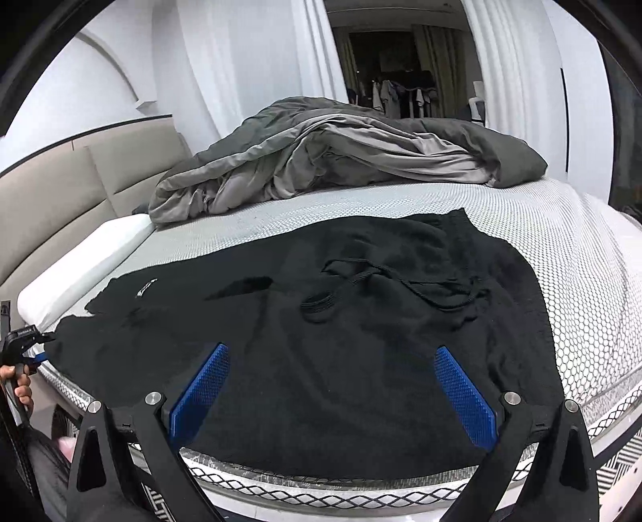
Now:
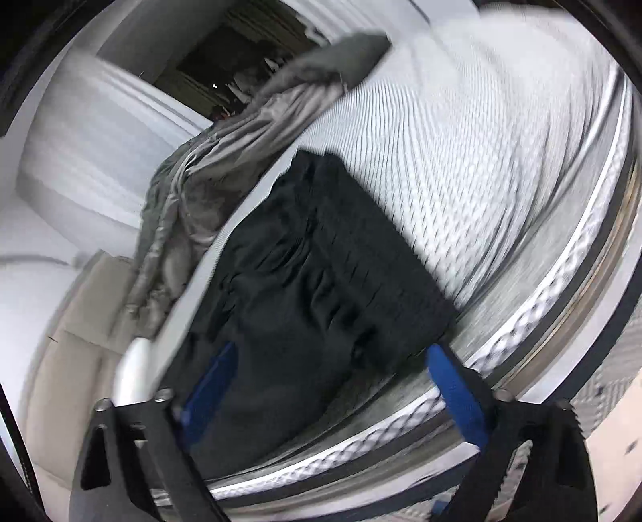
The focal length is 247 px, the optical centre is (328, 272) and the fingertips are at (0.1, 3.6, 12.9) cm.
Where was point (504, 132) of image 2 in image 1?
[616, 330]
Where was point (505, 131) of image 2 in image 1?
[616, 329]
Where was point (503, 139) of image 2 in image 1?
[613, 334]
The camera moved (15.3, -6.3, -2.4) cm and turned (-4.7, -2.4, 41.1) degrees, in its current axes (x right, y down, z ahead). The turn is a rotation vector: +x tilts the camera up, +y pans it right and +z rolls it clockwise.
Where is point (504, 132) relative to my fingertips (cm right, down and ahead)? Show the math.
Match in image 1: (616, 330)
Lens distortion: too large to triangulate
Depth by eye ≈ 13.5 cm
Right of the camera ≈ 14.1 cm
Down from the camera ≈ -11.2 cm
Offset = (right, down, depth) - fingertips = (14.1, -11.2, 13.5) - (0.1, 3.6, 12.9) = (14.0, -14.8, 0.6) cm
Between the fingers? no
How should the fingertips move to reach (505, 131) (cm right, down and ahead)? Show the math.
Match in image 1: (616, 329)
Lens distortion: too large to triangulate
Depth by eye ≈ 13.4 cm
Right of the camera ≈ 14.2 cm
Down from the camera ≈ -11.3 cm
Offset = (right, down, depth) - fingertips = (14.2, -11.3, 13.4) - (0.1, 3.6, 12.9) = (14.1, -14.9, 0.5) cm
Between the fingers? no
